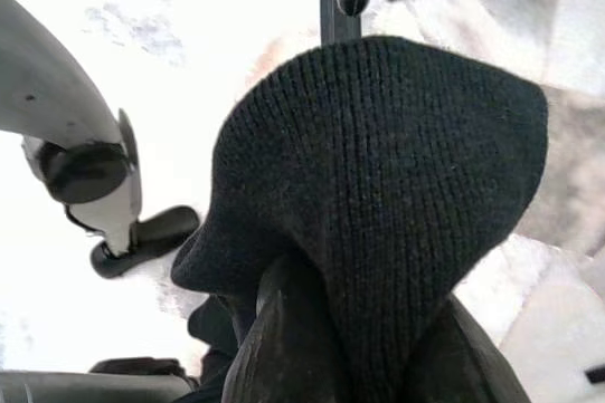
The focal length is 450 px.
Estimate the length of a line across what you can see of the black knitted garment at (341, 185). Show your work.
True size ≈ 4.1 cm
Edge pixels: (229, 117), (472, 264)
Apparent size = √((472 − 229)² + (264 − 117)²) = 284 px
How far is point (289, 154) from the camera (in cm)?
6.5
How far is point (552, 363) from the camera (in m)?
0.684
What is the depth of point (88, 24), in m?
0.826
